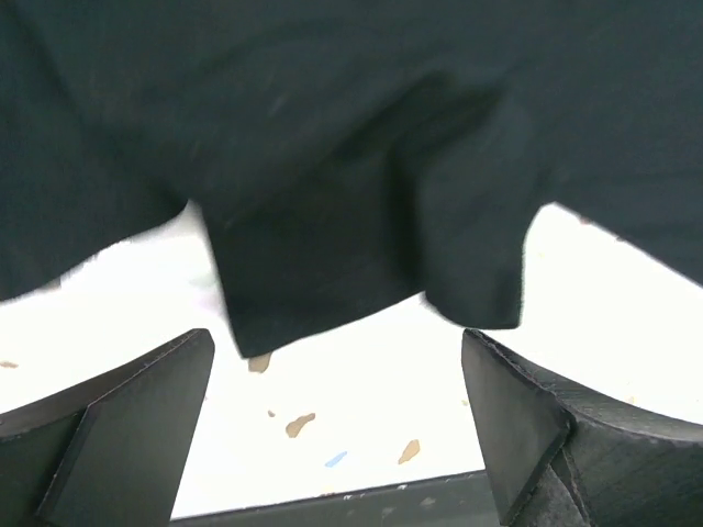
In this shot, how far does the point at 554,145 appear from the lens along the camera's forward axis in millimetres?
223

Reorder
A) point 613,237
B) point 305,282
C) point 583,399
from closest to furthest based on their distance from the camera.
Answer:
point 583,399
point 305,282
point 613,237

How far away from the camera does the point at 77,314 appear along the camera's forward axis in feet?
0.56

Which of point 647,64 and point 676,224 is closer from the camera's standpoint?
point 647,64

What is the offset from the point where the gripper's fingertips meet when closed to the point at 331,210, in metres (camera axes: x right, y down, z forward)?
(-0.004, -0.050, 0.045)

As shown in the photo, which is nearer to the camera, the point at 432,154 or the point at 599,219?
the point at 432,154

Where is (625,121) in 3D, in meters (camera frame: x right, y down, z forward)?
(0.147, -0.080, 0.233)

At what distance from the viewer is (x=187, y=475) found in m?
0.21

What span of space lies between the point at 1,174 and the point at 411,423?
22.0cm

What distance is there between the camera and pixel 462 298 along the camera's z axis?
0.642ft

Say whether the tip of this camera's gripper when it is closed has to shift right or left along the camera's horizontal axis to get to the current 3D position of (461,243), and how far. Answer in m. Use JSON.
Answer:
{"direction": "right", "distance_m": 0.055}

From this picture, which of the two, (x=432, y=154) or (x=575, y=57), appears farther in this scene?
(x=575, y=57)

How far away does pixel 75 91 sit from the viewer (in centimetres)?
14.5

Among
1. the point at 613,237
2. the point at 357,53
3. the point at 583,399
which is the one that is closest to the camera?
the point at 583,399

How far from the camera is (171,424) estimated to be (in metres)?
0.11

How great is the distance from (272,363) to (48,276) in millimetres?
99

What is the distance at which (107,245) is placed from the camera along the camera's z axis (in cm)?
16.4

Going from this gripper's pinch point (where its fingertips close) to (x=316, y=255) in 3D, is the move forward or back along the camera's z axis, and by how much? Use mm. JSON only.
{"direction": "forward", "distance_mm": 49}

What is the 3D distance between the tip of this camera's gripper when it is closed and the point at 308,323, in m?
0.06

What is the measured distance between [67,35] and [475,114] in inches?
6.09

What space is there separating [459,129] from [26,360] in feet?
0.67

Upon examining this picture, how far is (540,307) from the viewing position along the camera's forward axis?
9.97 inches

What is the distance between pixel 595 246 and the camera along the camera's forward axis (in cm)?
25.3

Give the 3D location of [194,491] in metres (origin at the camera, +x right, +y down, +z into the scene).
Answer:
(-0.082, 0.112, 0.212)

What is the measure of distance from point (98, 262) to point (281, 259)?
73mm

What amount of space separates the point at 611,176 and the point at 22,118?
0.907 feet

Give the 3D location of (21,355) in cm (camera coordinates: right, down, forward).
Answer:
(-13.5, 3.5, 16.9)
